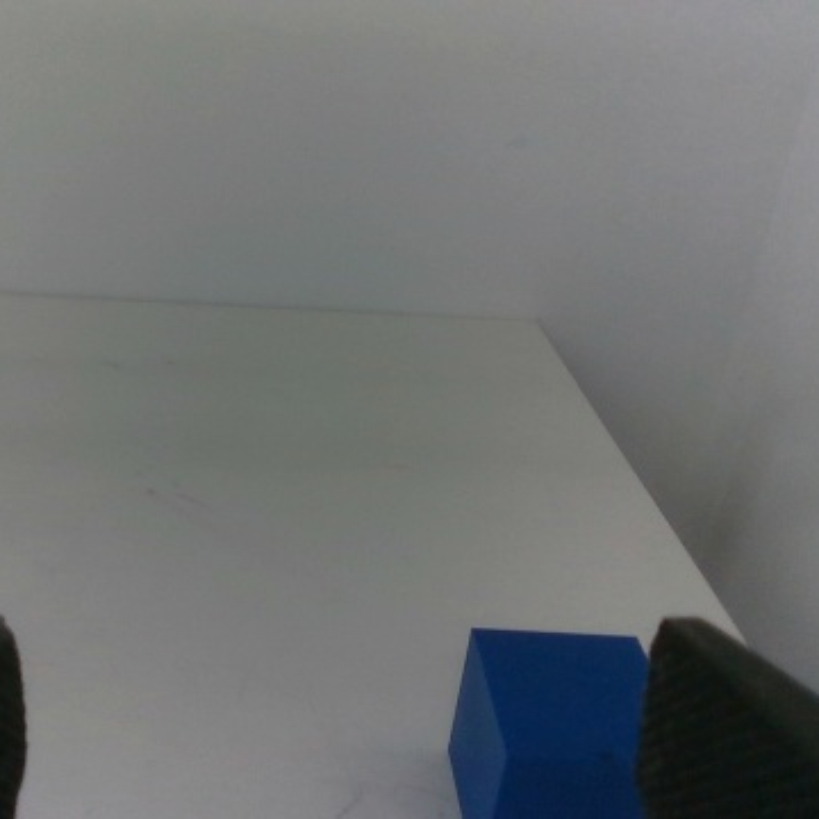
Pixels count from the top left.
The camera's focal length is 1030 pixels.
How far is the blue cube near (538, 722) from where the fingertips are?
A: 4 in
B: 7 in
B: 7 in

